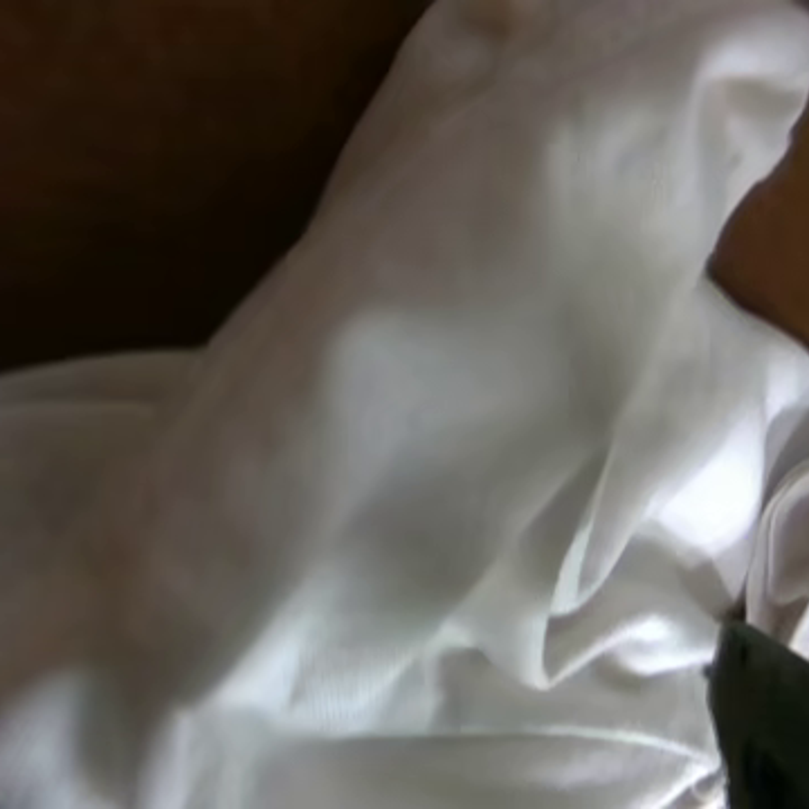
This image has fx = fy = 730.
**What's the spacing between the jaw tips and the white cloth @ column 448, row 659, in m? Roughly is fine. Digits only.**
0.01

